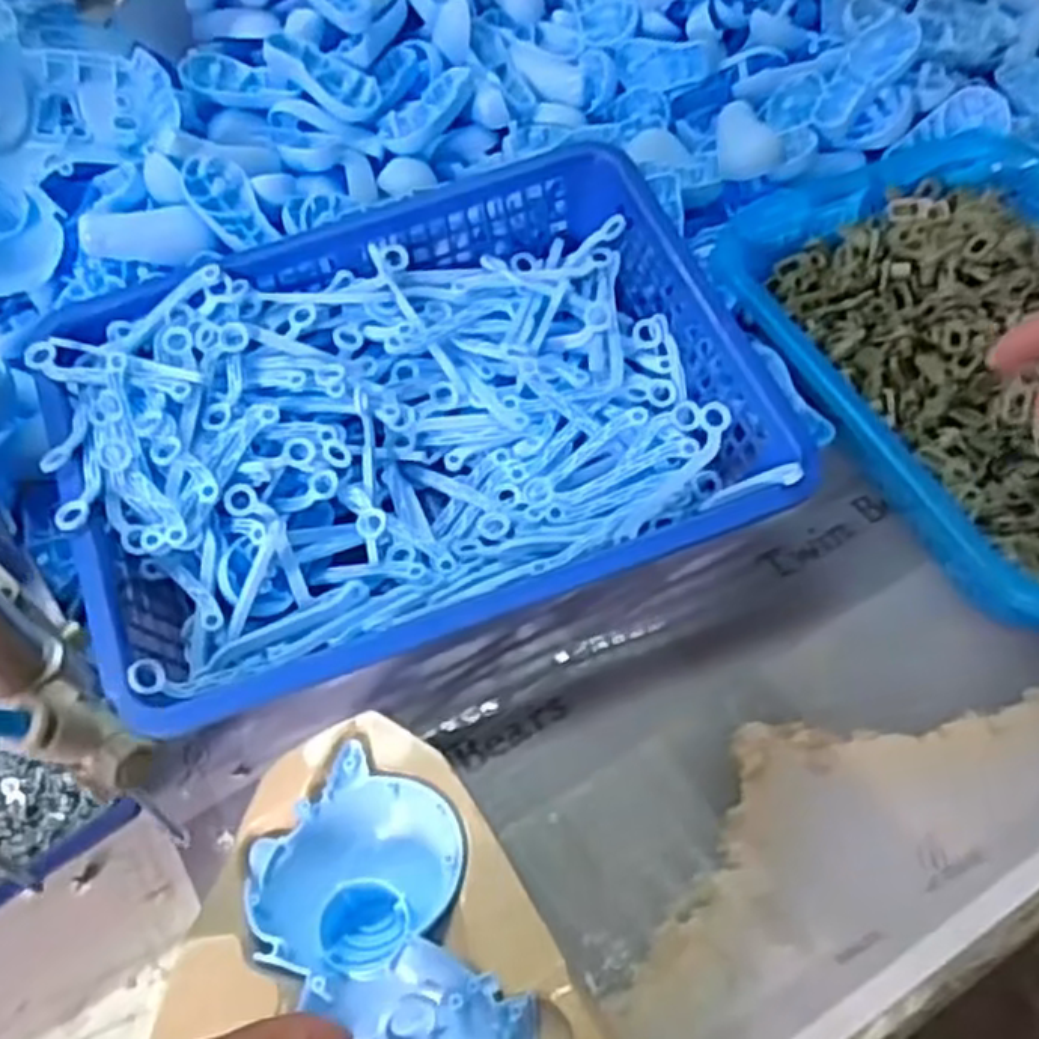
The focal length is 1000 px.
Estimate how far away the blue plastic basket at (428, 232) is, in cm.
44.9
